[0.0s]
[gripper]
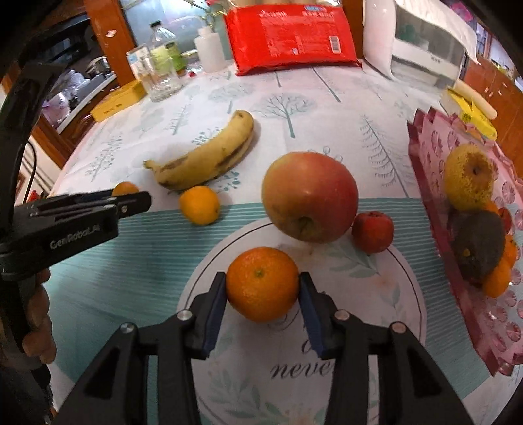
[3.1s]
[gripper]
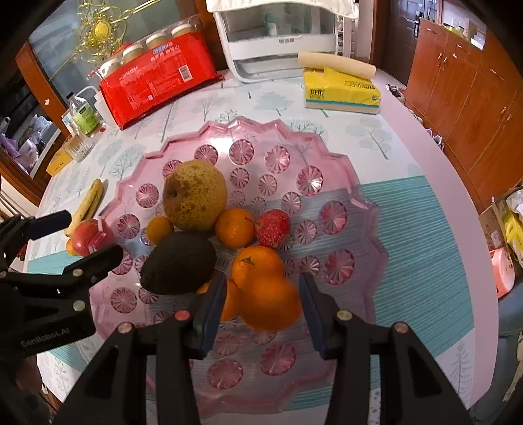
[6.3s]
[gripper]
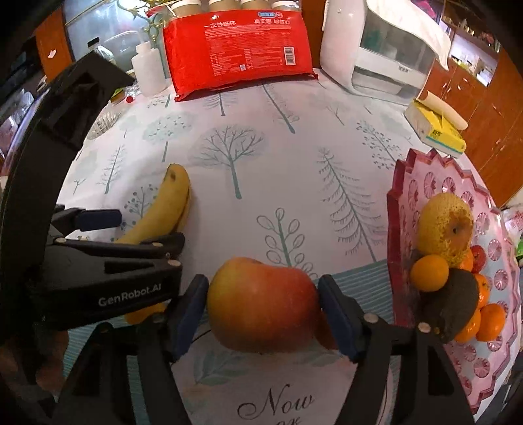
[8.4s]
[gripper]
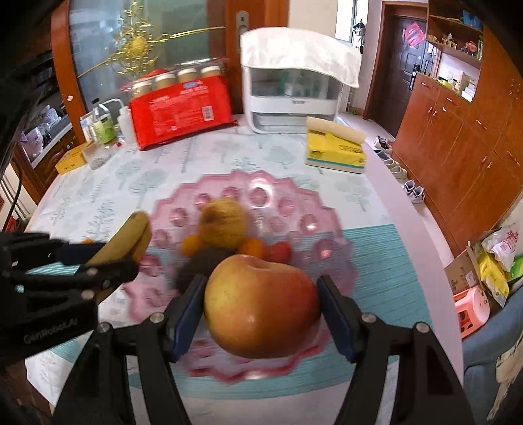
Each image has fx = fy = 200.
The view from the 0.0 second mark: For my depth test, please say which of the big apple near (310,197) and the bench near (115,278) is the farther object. The bench
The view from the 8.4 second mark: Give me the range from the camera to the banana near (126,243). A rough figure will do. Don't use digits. Five inches
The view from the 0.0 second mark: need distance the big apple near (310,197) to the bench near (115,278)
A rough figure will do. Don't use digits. Eight inches
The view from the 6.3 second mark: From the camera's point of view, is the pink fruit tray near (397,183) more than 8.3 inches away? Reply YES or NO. NO
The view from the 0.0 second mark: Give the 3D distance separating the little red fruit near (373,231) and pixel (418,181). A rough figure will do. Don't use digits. Two inches
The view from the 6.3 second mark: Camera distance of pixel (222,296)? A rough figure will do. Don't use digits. Three inches
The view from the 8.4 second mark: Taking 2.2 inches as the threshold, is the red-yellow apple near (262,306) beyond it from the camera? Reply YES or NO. YES
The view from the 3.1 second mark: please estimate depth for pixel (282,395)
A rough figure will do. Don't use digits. Three inches
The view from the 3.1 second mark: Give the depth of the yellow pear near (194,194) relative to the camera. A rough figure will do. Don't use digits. Seven inches
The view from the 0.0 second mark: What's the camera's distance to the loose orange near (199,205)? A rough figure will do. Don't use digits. Six inches
